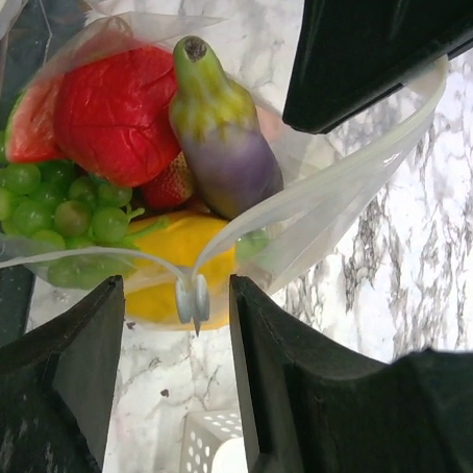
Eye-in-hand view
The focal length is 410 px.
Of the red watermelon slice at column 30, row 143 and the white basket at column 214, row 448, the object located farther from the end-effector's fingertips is the white basket.
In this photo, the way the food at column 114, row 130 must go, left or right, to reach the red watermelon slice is left.
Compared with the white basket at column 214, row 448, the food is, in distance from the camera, closer.
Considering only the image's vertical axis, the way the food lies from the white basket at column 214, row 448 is up.
